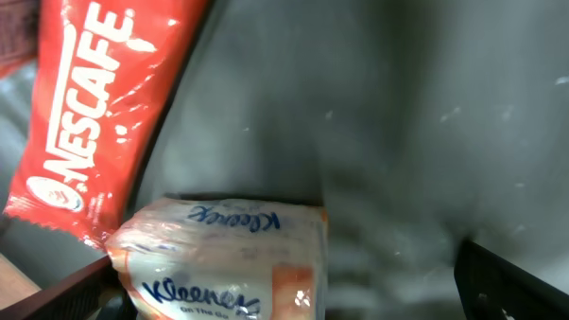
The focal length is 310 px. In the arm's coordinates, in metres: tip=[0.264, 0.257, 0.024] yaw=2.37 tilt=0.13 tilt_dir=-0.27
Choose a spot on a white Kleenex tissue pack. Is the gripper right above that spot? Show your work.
White Kleenex tissue pack: pixel (227, 257)
Going straight down, the gripper lands at: (302, 242)
Error right in the image ≈ -0.015 m
Error up in the image ≈ 0.019 m (measured parallel to the ground, though from here the point appears below the landing spot)
Image right, in the arm's axes = (cos(yaw), sin(yaw)) = (cos(2.37), sin(2.37)) = (-0.717, 0.697)
Image up, in the arm's axes = (-sin(yaw), cos(yaw)) = (-0.697, -0.717)
Move = error right · image right + error up · image up = -0.015 · (-0.717, 0.697) + 0.019 · (-0.697, -0.717) = (-0.002, -0.024) m
New position = tip + move = (0.264, 0.257) + (-0.002, -0.024) = (0.262, 0.233) m
Length of the move = √((-0.002)² + (-0.024)²) = 0.024 m
Lined up (within 0.02 m)? 0.024 ≥ 0.02, so no
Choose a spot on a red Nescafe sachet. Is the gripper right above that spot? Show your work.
Red Nescafe sachet: pixel (99, 102)
Going straight down, the gripper lands at: (302, 242)
Error right in the image ≈ -0.045 m
Error up in the image ≈ 0.052 m
Image right, in the arm's axes = (cos(yaw), sin(yaw)) = (cos(2.37), sin(2.37)) = (-0.717, 0.697)
Image up, in the arm's axes = (-sin(yaw), cos(yaw)) = (-0.697, -0.717)
Move = error right · image right + error up · image up = -0.045 · (-0.717, 0.697) + 0.052 · (-0.697, -0.717) = (-0.004, -0.069) m
New position = tip + move = (0.264, 0.257) + (-0.004, -0.069) = (0.260, 0.188) m
Length of the move = √((-0.004)² + (-0.069)²) = 0.069 m
Lined up (within 0.02 m)? 0.069 ≥ 0.02, so no
